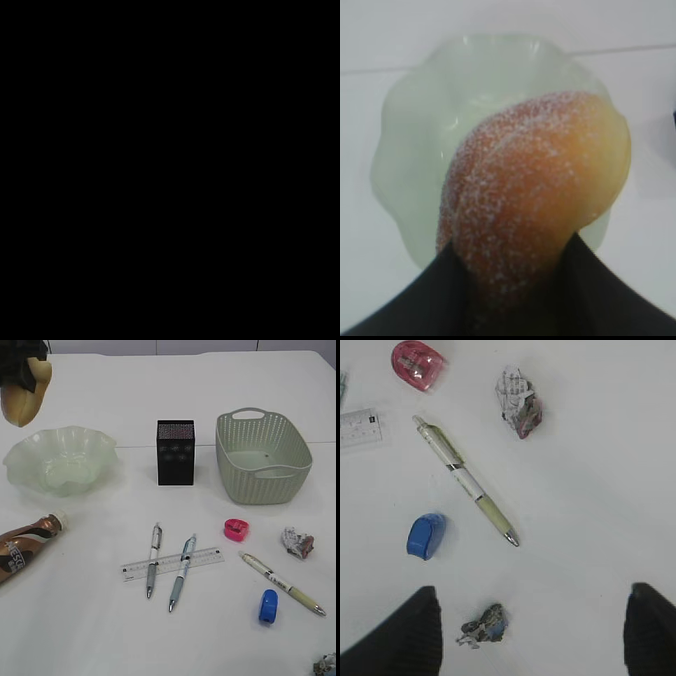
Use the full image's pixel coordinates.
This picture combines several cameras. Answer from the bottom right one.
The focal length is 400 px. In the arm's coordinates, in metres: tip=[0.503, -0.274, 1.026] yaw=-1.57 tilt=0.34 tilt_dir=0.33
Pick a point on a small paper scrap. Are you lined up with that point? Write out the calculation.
Small paper scrap: pixel (485, 627)
Where the gripper would land: (556, 511)
Offset right in the image: about -0.058 m
Offset up in the image: about -0.095 m
Image right, in the arm's axes = (cos(yaw), sin(yaw)) = (cos(-1.57), sin(-1.57)) = (0.001, -1.000)
Image up, in the arm's axes = (-sin(yaw), cos(yaw)) = (1.000, 0.001)
Move = offset right * image right + offset up * image up = -0.058 * (0.001, -1.000) + (-0.095) * (1.000, 0.001) = (-0.095, 0.058) m
New position = tip + move = (0.503, -0.274) + (-0.095, 0.058) = (0.408, -0.216) m
Distance to move = sqrt((-0.095)^2 + 0.058^2) = 0.111 m
Lined up (within 0.02 m)? 0.111 >= 0.02, so no
